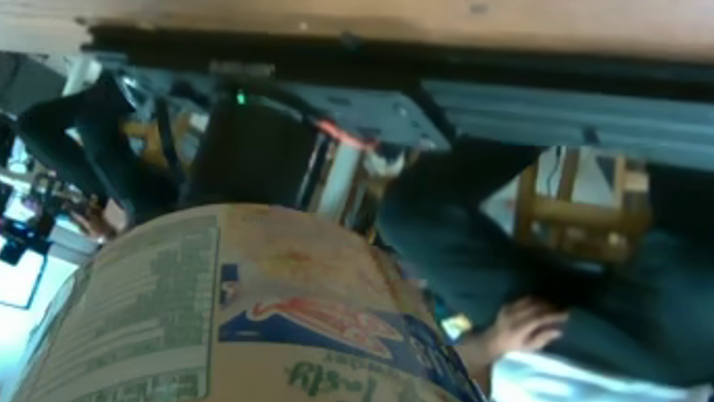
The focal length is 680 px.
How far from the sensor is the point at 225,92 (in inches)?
15.18

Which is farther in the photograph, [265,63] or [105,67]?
[105,67]

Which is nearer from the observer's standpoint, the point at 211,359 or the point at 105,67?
the point at 211,359

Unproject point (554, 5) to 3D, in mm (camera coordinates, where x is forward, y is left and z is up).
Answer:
(259, -71, 71)

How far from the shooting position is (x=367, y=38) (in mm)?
335

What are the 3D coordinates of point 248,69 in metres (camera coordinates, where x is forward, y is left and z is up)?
(0.369, 0.060, 0.072)

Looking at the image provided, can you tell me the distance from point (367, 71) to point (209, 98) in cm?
11.2

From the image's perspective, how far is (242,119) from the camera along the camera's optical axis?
37.7 cm

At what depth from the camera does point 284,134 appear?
15.09 inches

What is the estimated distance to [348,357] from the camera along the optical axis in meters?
0.072

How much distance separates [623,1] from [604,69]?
0.047 metres

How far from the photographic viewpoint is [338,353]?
73 millimetres

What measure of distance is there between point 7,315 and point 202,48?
420.9cm

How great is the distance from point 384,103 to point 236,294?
0.274m

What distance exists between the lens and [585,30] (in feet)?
0.883

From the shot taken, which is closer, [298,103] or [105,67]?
[298,103]

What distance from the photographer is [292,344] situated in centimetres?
7.1

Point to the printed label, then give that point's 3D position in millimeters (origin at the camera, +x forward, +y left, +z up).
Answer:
(225, 346), at (70, 14, -15)
